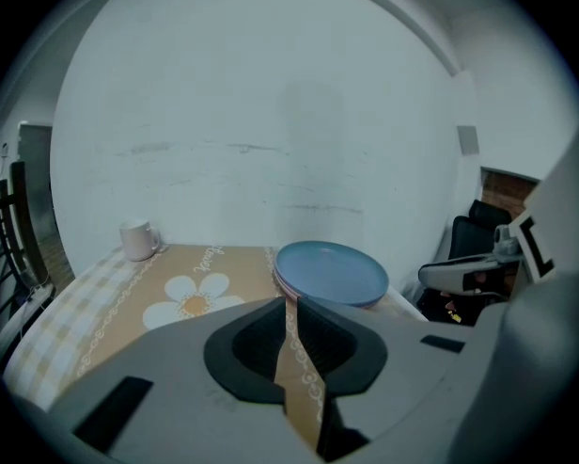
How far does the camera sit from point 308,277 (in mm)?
313

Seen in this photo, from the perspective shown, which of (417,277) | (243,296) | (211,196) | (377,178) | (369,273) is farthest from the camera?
(417,277)

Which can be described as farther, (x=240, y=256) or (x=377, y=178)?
(x=377, y=178)

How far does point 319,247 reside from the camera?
0.399 m

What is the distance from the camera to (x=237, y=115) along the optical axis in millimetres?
295

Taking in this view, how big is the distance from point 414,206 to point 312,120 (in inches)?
24.69

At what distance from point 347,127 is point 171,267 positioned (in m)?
0.629

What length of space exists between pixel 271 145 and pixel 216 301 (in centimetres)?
38.8

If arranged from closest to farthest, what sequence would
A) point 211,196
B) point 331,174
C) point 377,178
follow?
point 211,196, point 331,174, point 377,178

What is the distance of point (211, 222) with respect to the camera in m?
0.379

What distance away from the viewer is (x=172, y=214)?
1.115 ft

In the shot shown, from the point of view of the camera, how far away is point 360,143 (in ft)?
1.305

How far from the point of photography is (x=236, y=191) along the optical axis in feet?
1.205

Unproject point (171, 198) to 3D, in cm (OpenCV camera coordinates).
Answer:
(-33.3, -9.5, 32.6)

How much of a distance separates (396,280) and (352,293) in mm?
728

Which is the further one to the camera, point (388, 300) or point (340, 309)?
point (388, 300)

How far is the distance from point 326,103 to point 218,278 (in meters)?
0.555

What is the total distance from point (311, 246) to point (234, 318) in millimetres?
338

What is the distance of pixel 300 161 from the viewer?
37.9 centimetres

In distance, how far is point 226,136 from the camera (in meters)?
0.310

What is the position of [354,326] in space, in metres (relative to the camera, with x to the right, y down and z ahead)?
(0.034, 0.049, 0.062)

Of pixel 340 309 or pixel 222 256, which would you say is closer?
pixel 340 309

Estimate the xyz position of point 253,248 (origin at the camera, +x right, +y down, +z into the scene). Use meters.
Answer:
(-0.109, 0.051, 0.419)
